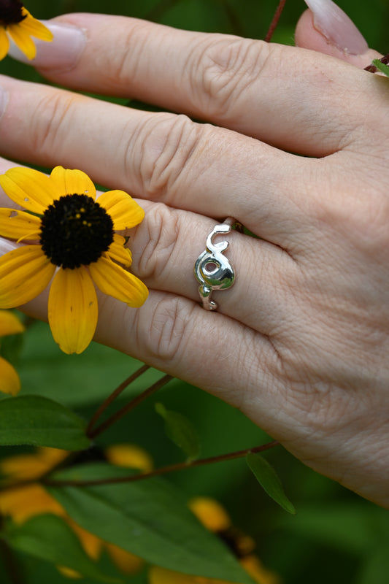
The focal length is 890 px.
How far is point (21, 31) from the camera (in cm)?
21.2
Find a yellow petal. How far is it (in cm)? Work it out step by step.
Location: (72, 309)
Opposite edges: (71, 269), (73, 352)
Apparent size = √((73 - 71)² + (352 - 269)²) = 83 px
True size ≈ 1.8 cm
Depth = focal length × true size / apparent size = 890 × 1.8 / 83 = 19.3 cm
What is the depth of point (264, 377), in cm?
20.8
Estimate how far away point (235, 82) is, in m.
0.22
